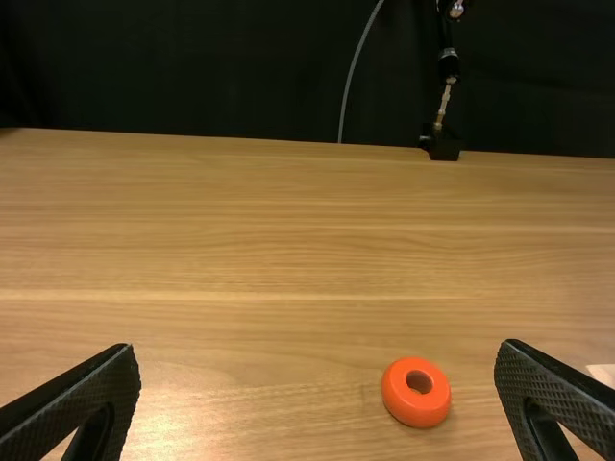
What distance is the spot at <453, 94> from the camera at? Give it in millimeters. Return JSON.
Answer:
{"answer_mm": 698}
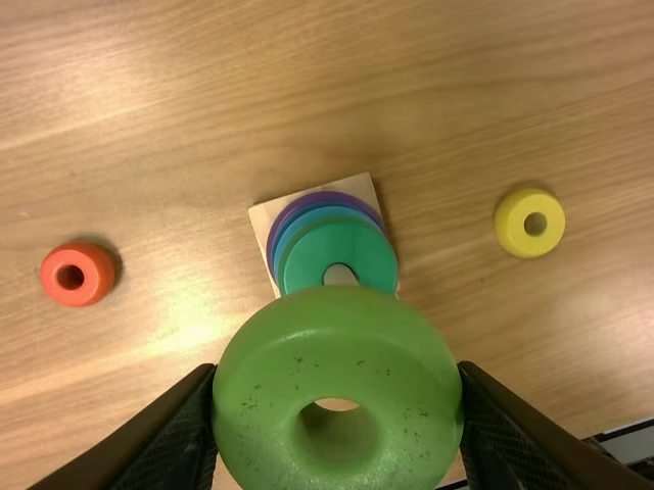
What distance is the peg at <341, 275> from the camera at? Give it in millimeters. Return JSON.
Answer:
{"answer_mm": 177}
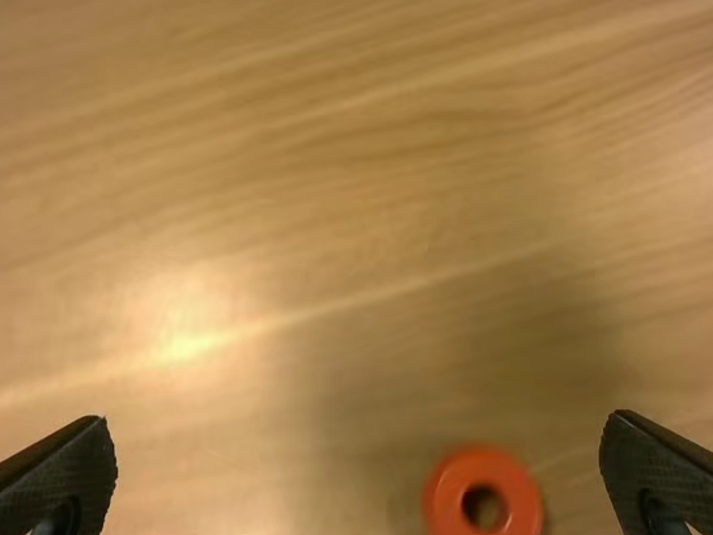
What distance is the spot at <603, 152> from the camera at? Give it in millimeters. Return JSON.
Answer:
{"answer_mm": 255}
